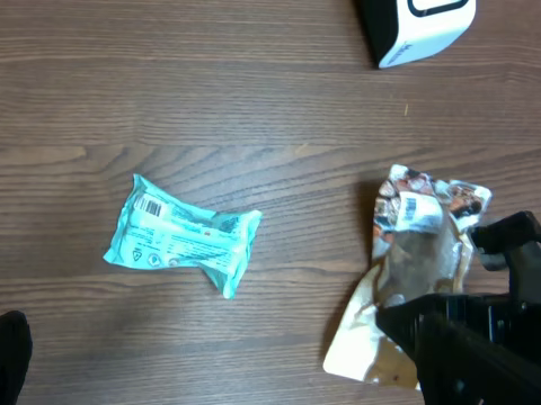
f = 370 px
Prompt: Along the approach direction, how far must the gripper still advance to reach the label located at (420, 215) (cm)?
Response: About 24.7 cm, forward only.

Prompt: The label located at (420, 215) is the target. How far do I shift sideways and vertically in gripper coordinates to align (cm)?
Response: Go 19.9 cm right and 9.6 cm down.

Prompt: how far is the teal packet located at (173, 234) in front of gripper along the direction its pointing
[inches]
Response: I'd say 8.3 in.

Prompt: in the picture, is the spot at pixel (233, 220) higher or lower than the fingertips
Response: The spot at pixel (233, 220) is higher in the picture.

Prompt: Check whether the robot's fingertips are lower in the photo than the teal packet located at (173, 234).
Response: Yes.

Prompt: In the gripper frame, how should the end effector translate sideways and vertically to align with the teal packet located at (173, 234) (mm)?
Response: It's 40 mm left and 97 mm down.

